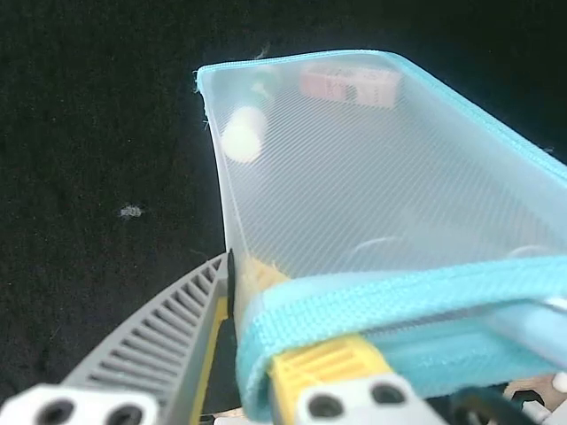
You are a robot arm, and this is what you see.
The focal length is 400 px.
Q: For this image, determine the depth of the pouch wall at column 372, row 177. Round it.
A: 0.21 metres
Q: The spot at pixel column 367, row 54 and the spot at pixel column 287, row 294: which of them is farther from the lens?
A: The spot at pixel column 367, row 54
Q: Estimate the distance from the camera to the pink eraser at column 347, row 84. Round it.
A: 0.26 metres
